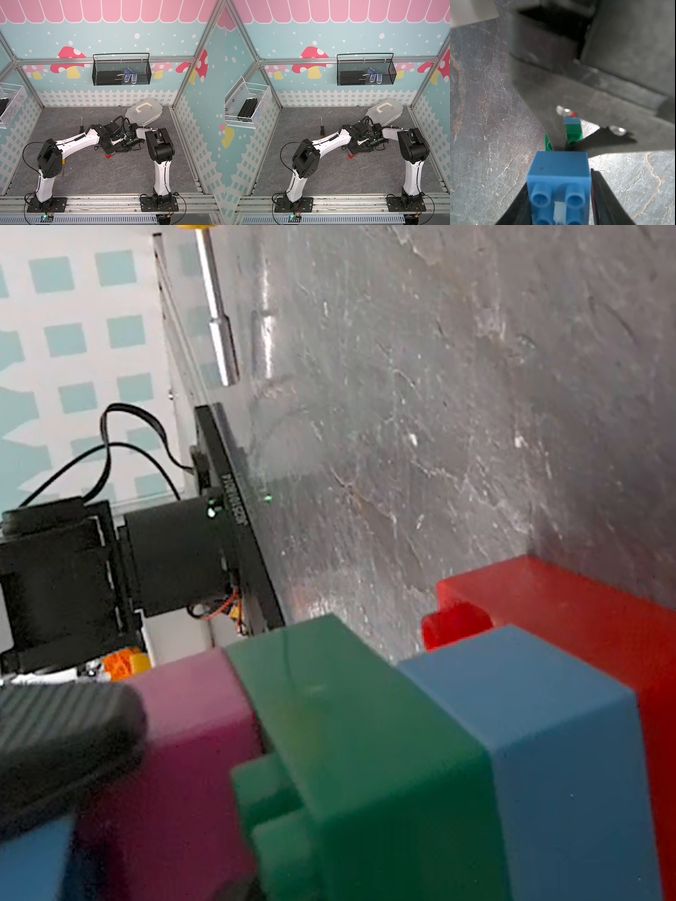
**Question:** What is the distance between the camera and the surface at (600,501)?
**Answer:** About 0.127m.

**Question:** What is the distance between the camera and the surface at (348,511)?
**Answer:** About 0.282m.

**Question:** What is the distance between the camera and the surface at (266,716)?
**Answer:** About 0.118m.

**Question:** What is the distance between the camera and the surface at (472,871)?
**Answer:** About 0.094m.

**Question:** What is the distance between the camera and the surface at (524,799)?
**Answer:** About 0.094m.

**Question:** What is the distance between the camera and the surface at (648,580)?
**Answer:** About 0.120m.

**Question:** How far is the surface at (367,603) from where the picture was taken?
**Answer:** About 0.285m.

